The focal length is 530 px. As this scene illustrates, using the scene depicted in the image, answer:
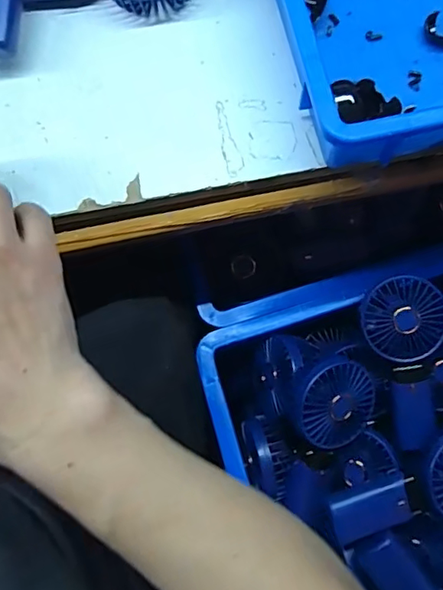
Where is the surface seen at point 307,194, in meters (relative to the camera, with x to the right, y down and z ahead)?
(0.074, -0.086, 0.435)

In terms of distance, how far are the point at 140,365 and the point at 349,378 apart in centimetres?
20.4

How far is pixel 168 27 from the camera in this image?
45.4 cm

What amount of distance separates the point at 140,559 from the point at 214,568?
0.119 feet

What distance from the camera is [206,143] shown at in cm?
42.5

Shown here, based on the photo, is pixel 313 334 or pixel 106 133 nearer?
pixel 106 133

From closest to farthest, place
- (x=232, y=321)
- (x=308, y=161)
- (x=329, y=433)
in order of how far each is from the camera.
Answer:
(x=308, y=161) → (x=329, y=433) → (x=232, y=321)

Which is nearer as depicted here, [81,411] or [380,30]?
[81,411]

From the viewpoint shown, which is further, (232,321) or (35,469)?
(232,321)

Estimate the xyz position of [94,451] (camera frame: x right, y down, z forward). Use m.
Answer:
(-0.059, 0.073, 0.271)

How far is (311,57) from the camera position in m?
0.440

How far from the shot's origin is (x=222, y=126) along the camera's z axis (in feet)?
1.407

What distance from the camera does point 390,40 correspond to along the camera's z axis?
0.438 meters

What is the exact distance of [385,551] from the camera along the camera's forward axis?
0.510 metres

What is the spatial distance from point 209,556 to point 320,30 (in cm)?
40.7

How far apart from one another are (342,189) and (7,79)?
11.67 inches

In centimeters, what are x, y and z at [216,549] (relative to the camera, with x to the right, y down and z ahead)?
(-0.1, 12.4, 27.9)

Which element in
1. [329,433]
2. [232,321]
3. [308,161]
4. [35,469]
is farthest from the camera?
[232,321]

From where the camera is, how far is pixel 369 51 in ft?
1.437

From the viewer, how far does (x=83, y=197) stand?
1.366 feet

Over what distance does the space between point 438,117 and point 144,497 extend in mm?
290

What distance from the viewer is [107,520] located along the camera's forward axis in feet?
0.898

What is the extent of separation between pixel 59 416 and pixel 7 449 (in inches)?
1.06
